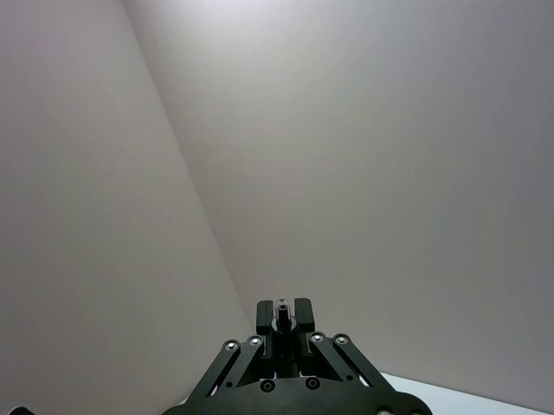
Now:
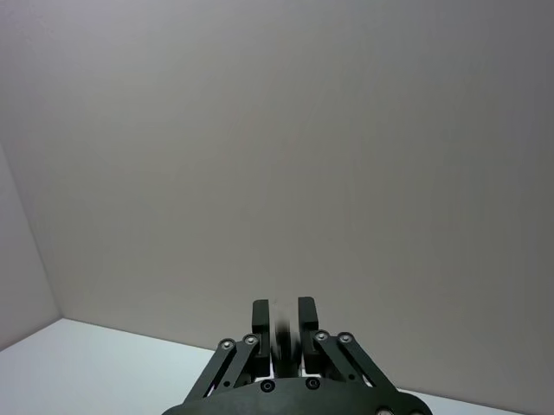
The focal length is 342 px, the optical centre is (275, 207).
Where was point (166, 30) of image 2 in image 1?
[327, 125]
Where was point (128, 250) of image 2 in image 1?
[311, 293]
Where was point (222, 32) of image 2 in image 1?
[375, 120]
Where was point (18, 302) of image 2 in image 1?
[231, 335]
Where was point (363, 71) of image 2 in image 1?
[518, 135]
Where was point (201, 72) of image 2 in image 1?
[360, 152]
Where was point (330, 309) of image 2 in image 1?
[516, 345]
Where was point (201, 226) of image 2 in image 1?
[374, 272]
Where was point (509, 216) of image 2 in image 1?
out of view
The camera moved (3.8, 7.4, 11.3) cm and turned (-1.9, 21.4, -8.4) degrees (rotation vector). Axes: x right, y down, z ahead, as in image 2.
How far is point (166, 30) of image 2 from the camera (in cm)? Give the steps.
Same point in image 1: (327, 125)
Lens distortion: small
With the camera's turn undone = (327, 125) rotated by (1.9, -21.4, 8.4) degrees = (211, 111)
Disparity in y = 111 - 30 = 81 px
Pixels from centre = 111 - 207 = -96 px
Depth = (focal length × move down - pixels from centre × move ahead) / disparity = (342 × 7.4 - (-96) × 11.3) / 81 = (2530.8 - (-1084.8)) / 81 = 3615.6 / 81 = 44.6 cm
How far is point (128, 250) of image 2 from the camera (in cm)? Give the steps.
Same point in image 1: (311, 293)
Lens distortion: small
With the camera's turn undone = (311, 293) rotated by (1.9, -21.4, 8.4) degrees = (169, 279)
Disparity in x = 169 - 128 = 41 px
Pixels from centre = 169 - 275 = -106 px
Depth = (focal length × move right - pixels from centre × move ahead) / disparity = (342 × 3.8 - (-106) × 11.3) / 41 = (1299.6 - (-1197.8)) / 41 = 2497.4 / 41 = 60.9 cm
